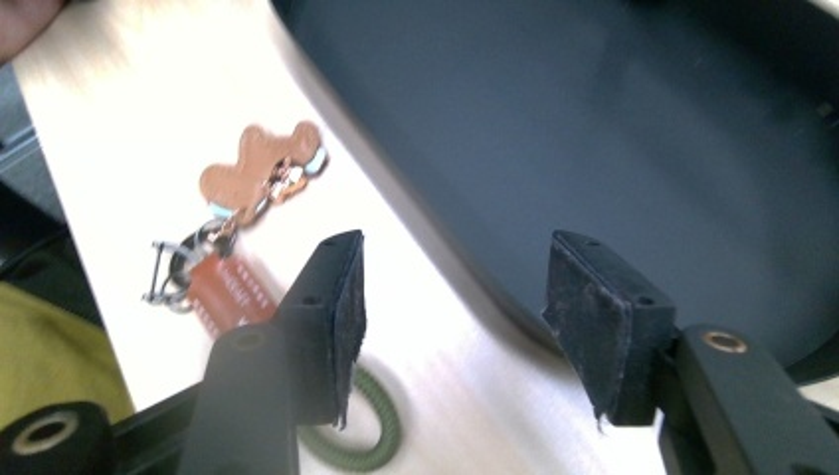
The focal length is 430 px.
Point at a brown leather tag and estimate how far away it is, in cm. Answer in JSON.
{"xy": [228, 295], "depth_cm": 16.9}
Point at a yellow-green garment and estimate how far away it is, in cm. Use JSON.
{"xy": [60, 369], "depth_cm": 21.7}
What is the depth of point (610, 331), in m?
0.07
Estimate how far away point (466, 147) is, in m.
0.18
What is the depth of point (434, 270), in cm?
16.8
